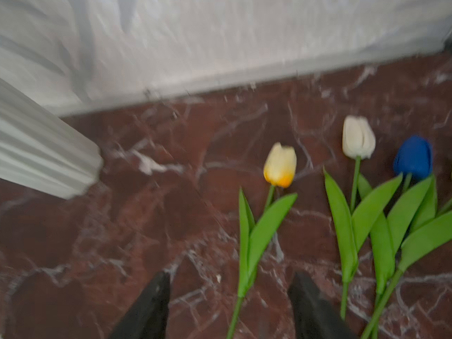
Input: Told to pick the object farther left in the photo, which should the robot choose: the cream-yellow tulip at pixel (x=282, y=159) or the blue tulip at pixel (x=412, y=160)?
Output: the cream-yellow tulip
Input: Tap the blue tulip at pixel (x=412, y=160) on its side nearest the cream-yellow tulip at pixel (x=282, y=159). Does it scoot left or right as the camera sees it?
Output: right
